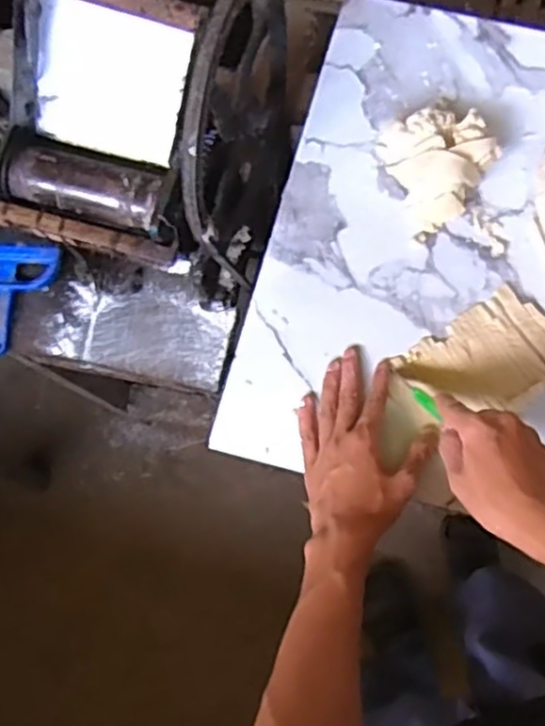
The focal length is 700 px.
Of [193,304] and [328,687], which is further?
[193,304]

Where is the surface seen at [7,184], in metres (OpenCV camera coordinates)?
(-0.258, -0.174, 0.735)

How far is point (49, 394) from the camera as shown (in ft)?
5.086

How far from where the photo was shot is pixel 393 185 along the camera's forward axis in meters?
0.686

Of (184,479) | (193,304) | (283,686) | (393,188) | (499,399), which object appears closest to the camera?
(283,686)

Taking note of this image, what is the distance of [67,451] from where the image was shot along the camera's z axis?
1526 millimetres

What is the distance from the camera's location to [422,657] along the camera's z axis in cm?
116.4

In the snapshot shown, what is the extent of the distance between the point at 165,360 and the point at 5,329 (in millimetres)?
211

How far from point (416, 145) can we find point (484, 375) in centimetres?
22.5

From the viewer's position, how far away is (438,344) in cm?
63.8

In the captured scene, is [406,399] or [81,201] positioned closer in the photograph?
[406,399]

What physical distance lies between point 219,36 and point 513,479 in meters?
0.429

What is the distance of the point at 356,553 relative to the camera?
51.0 centimetres

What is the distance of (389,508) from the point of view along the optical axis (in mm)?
550

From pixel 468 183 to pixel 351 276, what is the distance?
140 millimetres

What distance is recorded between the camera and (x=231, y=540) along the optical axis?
1.513 meters

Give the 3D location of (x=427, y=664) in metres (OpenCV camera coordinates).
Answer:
(0.268, 0.521, 1.158)

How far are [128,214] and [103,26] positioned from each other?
0.190 m

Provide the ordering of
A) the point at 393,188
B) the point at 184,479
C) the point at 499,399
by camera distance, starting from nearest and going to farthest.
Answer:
the point at 499,399, the point at 393,188, the point at 184,479

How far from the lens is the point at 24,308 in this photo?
95.1cm

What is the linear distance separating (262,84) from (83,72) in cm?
19.7

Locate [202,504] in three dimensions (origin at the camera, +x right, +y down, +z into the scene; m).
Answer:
(-0.146, 0.306, 1.512)

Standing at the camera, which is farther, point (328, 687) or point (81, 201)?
point (81, 201)
